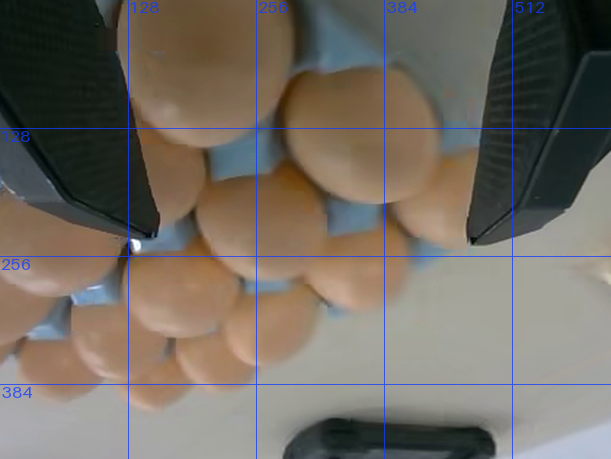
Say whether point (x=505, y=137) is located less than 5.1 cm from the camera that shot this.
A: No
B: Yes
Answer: A
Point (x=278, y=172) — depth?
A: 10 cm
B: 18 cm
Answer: B
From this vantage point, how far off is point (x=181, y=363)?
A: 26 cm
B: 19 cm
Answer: A
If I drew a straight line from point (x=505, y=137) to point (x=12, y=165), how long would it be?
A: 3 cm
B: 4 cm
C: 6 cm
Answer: C
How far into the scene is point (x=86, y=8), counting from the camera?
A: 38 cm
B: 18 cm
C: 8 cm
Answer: C
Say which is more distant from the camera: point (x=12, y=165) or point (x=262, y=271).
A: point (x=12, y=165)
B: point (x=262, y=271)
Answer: B
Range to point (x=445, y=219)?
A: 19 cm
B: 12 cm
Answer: A
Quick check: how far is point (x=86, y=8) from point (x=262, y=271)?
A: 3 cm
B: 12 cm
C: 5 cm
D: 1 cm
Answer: B
